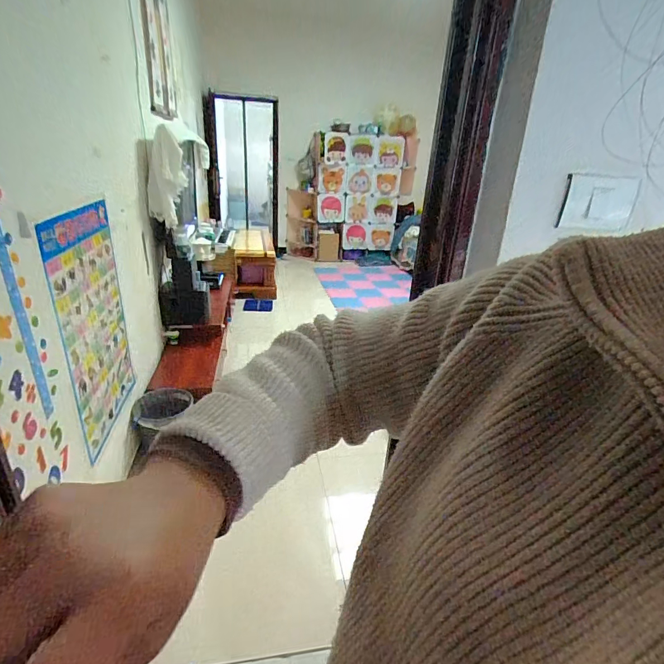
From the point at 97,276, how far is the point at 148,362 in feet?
2.79

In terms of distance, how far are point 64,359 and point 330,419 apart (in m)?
1.05

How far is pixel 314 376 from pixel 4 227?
88.5 centimetres

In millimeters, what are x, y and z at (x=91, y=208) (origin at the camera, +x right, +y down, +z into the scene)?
(-795, -407, 1329)

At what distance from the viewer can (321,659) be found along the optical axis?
3.516ft

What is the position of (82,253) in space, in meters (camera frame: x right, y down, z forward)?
(-0.749, -0.237, 1.203)

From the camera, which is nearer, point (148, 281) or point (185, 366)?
point (148, 281)

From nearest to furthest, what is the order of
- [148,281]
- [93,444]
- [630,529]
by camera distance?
[630,529]
[93,444]
[148,281]

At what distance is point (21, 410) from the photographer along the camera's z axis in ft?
2.93

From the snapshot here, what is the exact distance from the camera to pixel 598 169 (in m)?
0.55

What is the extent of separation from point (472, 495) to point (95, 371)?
1405 mm

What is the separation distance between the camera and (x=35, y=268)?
37.63 inches

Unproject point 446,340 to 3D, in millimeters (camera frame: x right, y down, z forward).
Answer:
(74, 5, 260)

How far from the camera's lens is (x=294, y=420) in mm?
288

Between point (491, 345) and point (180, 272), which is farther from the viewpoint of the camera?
point (180, 272)

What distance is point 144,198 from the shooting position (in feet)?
5.93

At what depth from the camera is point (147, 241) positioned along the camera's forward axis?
74.57 inches

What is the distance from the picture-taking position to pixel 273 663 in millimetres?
1072

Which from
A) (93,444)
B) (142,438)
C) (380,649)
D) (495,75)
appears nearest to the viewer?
(380,649)

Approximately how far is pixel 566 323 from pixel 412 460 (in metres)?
0.11

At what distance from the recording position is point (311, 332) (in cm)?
34.7

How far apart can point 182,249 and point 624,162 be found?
1973 millimetres

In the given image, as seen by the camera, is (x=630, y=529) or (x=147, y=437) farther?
(x=147, y=437)
